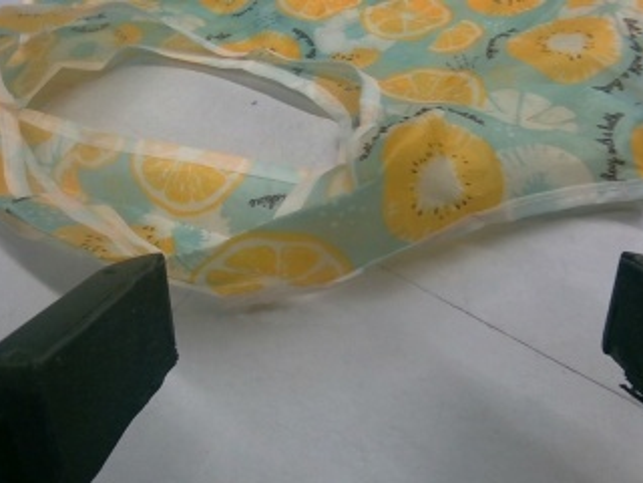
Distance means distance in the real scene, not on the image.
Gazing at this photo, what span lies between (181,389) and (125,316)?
80mm

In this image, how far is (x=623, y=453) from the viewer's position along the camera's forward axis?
0.115 m

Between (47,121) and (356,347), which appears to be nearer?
(356,347)

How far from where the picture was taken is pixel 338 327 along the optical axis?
0.148 metres

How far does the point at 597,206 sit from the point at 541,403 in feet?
0.258

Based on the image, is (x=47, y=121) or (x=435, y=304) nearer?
(x=435, y=304)

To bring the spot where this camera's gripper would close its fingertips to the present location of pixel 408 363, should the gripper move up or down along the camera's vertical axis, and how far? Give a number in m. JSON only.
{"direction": "down", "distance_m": 0.032}

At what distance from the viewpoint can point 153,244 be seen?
174 mm

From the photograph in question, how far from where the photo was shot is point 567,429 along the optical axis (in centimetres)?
12.1

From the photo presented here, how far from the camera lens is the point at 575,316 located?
13.7cm

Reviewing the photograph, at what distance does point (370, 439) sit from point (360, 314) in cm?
4.0

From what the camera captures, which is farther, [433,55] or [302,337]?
[433,55]

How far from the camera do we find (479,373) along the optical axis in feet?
0.435

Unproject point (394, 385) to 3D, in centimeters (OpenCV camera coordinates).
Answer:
(2.3, 4.5, 13.5)

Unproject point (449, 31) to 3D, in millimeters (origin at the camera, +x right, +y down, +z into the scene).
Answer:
(68, -112, 229)

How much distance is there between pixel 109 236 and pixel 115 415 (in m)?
0.085

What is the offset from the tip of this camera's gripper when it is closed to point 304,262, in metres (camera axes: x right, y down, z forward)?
(-0.020, 0.000, 0.015)

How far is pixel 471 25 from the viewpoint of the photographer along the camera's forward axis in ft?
0.752

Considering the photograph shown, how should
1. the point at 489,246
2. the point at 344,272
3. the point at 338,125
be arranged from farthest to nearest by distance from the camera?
the point at 338,125, the point at 489,246, the point at 344,272

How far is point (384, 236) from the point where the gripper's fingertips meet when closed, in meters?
0.019

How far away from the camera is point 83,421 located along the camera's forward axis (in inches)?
2.54

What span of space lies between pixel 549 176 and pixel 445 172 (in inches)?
1.61

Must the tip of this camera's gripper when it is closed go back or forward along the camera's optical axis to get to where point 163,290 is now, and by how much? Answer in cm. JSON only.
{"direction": "back", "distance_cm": 2.4}

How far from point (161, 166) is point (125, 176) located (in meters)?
0.018

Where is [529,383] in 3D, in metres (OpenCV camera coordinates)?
(0.063, 0.043, 0.129)

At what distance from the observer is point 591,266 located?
0.146 metres

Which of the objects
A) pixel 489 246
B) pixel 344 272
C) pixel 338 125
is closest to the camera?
pixel 344 272
